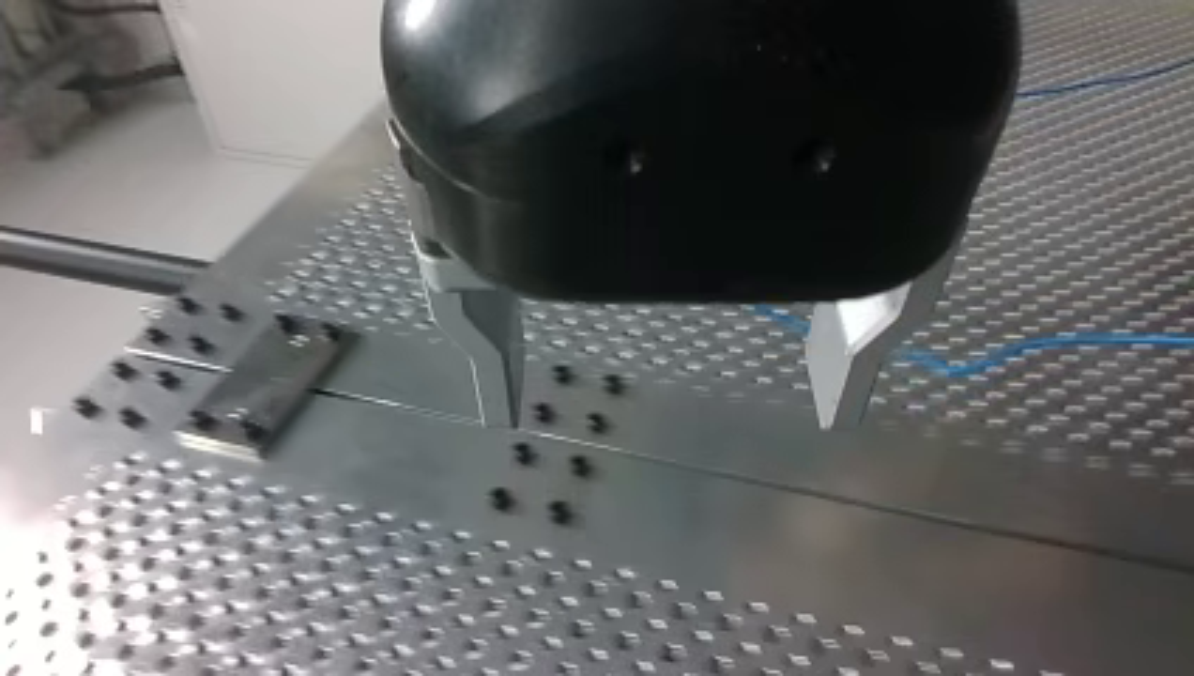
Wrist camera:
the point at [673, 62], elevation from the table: 0.30 meters
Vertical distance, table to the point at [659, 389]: 0.00 meters
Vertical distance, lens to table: 0.34 meters
